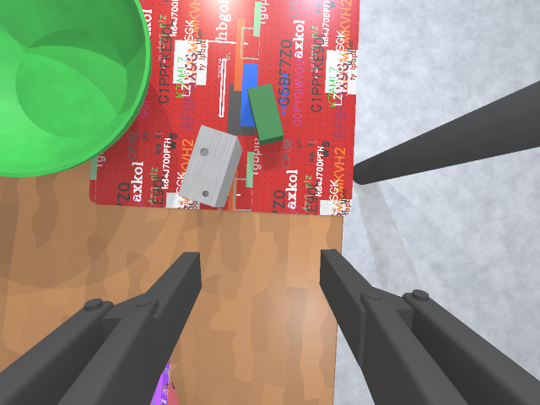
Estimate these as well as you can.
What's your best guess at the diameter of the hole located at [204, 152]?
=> about 0.8 cm
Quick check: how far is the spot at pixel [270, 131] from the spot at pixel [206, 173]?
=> about 9.2 cm
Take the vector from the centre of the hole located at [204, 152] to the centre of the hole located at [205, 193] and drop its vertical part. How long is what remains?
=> about 4.0 cm
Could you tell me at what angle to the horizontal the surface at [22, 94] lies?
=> about 0°
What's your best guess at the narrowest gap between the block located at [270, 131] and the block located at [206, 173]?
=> about 2.2 cm
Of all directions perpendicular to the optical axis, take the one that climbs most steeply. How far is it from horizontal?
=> about 2°
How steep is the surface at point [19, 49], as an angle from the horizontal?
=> about 38°
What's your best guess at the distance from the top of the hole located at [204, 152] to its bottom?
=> about 0.5 cm
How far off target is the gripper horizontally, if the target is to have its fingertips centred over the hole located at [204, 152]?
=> about 10.1 cm
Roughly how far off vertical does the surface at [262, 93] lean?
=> about 90°
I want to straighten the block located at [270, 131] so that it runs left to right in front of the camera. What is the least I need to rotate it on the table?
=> about 76°
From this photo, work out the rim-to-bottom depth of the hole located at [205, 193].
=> about 1.1 cm
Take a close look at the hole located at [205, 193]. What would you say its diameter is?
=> about 0.6 cm
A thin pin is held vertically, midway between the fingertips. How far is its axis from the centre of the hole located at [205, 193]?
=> about 7.0 cm
